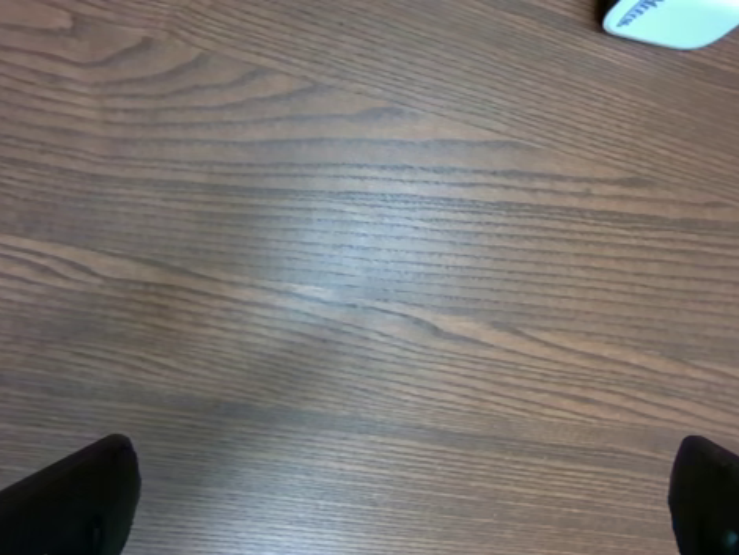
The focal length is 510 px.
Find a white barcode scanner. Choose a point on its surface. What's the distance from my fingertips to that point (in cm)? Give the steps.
Where the fingertips would meet: pixel (390, 465), depth ≈ 9.5 cm
White barcode scanner: pixel (681, 24), depth ≈ 32.8 cm
Forward = object depth - fingertip depth = 32.8 - 9.5 = 23.3 cm
Right of the fingertips ≈ 18.7 cm
Down from the fingertips ≈ -20.2 cm
Straight-line distance = √(forward² + right² + down²) = √(23.3² + 18.7² + (-20.2)²) = 36.1 cm
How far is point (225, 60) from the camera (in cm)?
29.0
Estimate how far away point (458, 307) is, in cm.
32.7
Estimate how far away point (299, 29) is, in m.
0.300
